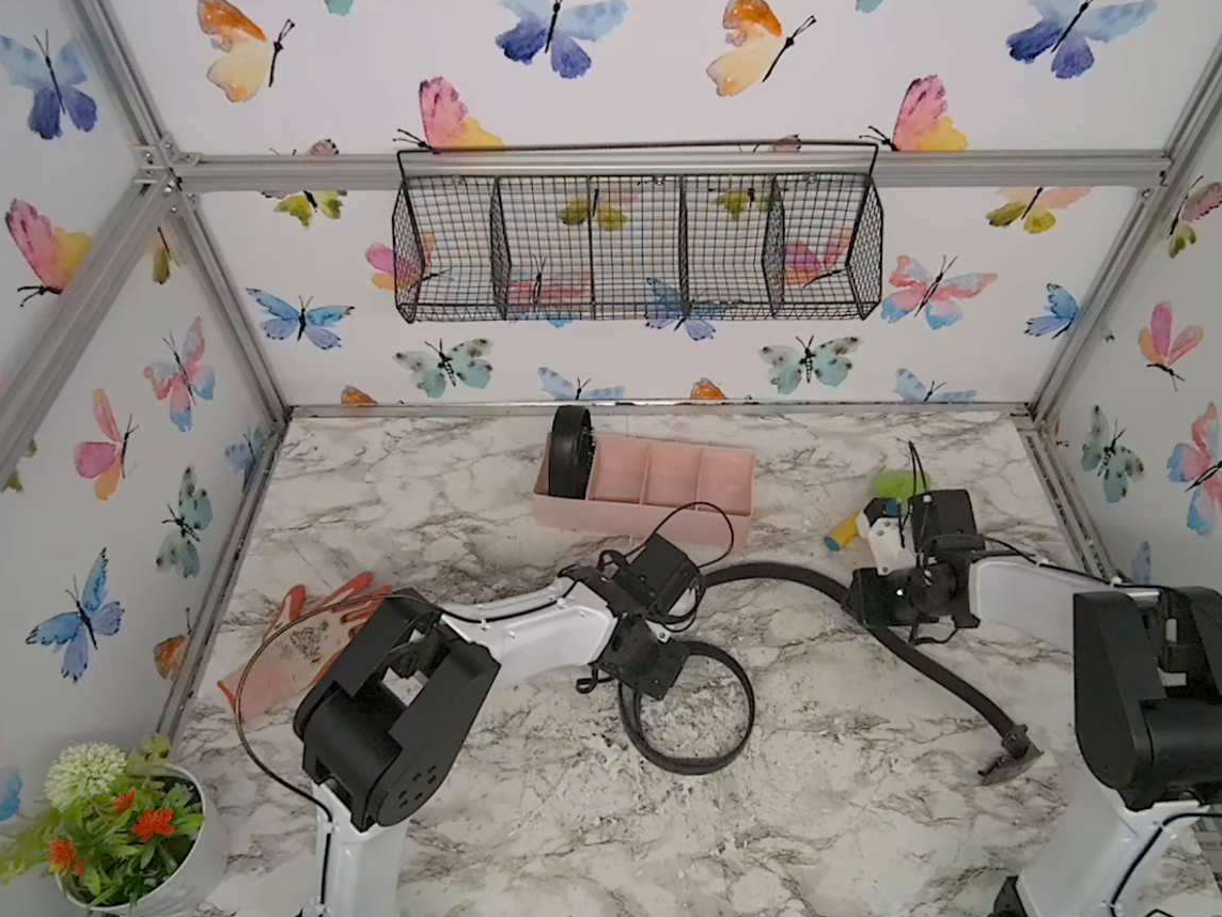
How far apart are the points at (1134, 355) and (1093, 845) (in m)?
0.712
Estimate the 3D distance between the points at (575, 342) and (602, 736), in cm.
58.1
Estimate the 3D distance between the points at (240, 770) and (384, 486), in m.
0.414
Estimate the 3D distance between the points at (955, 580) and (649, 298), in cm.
57.6
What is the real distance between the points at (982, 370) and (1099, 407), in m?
0.167
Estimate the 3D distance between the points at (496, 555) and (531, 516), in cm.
7.3
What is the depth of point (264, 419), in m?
1.236
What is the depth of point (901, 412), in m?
1.243
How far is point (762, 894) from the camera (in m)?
0.810
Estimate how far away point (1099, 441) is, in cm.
114.1
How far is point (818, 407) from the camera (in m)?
1.278
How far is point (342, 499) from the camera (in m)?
1.134
